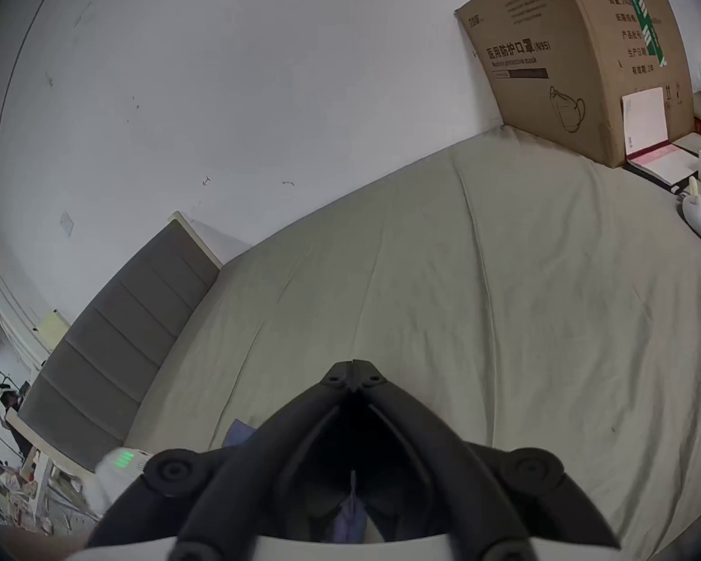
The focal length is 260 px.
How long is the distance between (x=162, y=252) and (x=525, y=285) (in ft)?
4.154

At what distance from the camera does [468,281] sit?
385 mm

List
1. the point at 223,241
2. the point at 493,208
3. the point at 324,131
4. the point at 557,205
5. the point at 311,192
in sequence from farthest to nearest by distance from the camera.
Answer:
1. the point at 223,241
2. the point at 311,192
3. the point at 324,131
4. the point at 493,208
5. the point at 557,205

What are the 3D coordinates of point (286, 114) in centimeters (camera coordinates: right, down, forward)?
(-25.1, -63.4, 83.9)

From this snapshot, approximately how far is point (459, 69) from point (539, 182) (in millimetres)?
627

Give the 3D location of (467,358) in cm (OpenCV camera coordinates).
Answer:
(14.7, 10.0, 29.8)

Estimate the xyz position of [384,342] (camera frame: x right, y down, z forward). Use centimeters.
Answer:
(5.1, 9.6, 38.9)

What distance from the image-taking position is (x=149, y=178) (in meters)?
0.986

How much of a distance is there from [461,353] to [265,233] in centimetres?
108.1

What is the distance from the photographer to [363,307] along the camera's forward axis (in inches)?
18.55

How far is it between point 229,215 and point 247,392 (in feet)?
3.063

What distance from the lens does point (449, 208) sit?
56.1cm

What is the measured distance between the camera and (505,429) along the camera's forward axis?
212 mm

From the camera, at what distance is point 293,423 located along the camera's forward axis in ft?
0.234

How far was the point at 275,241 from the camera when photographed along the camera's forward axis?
1061mm

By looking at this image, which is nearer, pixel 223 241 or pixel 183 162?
pixel 183 162

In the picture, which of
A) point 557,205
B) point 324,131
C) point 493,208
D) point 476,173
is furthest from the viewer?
point 324,131

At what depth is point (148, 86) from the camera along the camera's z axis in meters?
0.695

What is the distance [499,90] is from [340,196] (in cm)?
78.8

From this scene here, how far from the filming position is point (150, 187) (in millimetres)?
1016

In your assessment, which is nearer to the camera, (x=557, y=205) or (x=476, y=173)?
(x=557, y=205)

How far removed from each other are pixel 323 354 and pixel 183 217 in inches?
45.64

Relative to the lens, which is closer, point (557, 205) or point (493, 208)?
point (557, 205)
